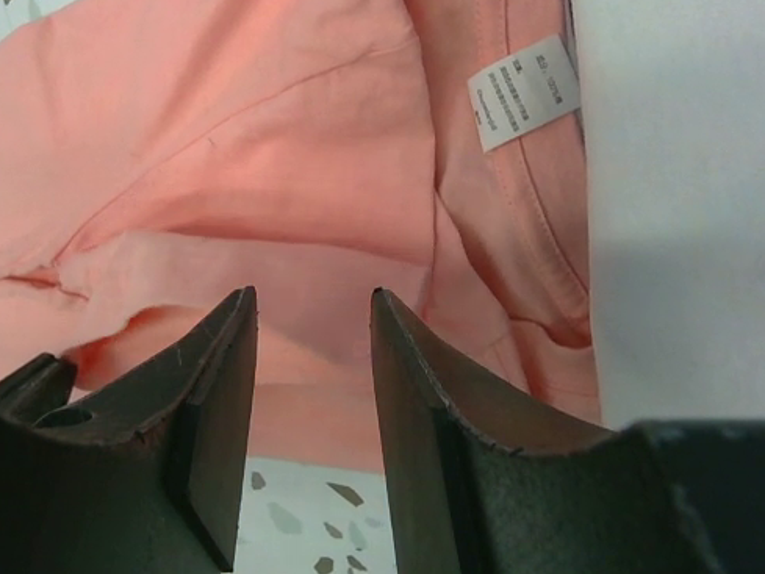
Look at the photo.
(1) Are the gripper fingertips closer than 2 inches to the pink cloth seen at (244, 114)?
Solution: no
